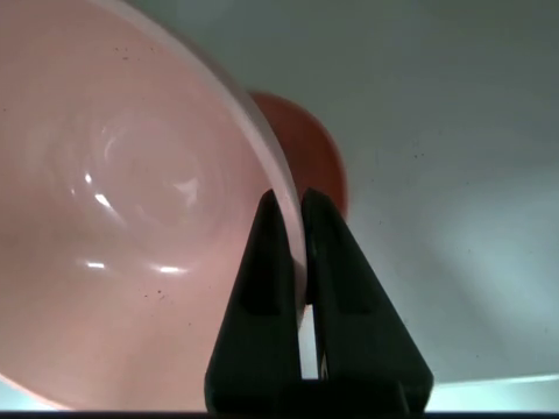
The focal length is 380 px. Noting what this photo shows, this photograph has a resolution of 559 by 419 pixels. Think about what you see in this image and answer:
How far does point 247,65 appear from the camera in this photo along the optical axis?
26.8 centimetres

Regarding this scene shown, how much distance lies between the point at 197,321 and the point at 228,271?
2.5cm

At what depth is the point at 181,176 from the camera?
0.15m

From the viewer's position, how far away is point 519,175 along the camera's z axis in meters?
0.17

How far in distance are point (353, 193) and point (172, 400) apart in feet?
0.40

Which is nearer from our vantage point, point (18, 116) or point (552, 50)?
point (18, 116)

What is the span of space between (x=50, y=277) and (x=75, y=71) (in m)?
0.09

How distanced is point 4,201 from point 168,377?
0.321 feet

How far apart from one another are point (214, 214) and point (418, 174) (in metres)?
0.10

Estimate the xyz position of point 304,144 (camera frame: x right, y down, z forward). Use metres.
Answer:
(0.012, -0.033, 0.194)

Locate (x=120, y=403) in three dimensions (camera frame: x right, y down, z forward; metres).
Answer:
(-0.061, 0.074, 0.140)

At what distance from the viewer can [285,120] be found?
200 mm

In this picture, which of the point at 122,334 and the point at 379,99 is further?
the point at 379,99

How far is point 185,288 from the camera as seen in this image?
0.535 feet

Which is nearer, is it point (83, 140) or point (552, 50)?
point (83, 140)

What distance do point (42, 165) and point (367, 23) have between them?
21.7 centimetres

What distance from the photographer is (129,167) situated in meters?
0.16

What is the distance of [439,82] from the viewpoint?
0.699 ft

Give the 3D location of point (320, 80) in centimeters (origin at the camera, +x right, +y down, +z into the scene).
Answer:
(2.5, -8.1, 24.0)

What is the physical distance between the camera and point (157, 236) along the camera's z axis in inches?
6.55

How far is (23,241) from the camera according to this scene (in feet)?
0.51
